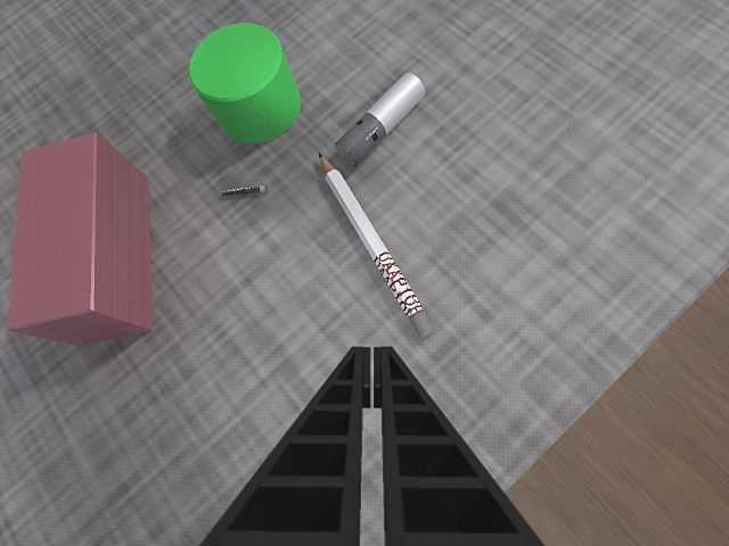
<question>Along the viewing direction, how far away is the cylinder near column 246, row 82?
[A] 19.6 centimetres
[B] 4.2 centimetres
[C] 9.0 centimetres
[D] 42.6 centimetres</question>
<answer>A</answer>
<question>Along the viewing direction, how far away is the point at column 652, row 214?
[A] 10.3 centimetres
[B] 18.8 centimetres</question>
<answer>B</answer>
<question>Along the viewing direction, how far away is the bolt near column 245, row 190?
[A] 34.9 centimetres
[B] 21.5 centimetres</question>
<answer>B</answer>
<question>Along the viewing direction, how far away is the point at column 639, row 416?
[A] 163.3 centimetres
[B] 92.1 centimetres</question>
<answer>B</answer>
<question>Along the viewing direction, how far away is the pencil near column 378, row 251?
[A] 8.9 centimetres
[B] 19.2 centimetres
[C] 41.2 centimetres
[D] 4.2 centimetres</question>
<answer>B</answer>
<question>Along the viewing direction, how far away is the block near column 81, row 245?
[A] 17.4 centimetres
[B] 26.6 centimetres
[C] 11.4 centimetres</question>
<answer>A</answer>
